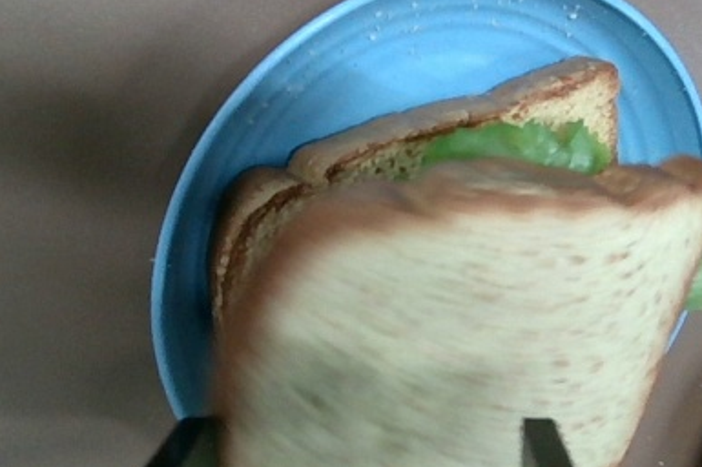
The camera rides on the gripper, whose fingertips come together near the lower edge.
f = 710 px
Operator: Is the toast slice at column 456, row 303 positioned less than 80 mm from the arm's fingertips? Write 1 for yes and 0 for no.
Robot: 1
Operator: Tell me how far the end effector's fingertips are from the blue plate at column 453, row 30. Use a full sentence.
Robot: Measured at the fingertips, my distance to the blue plate at column 453, row 30 is 123 mm.
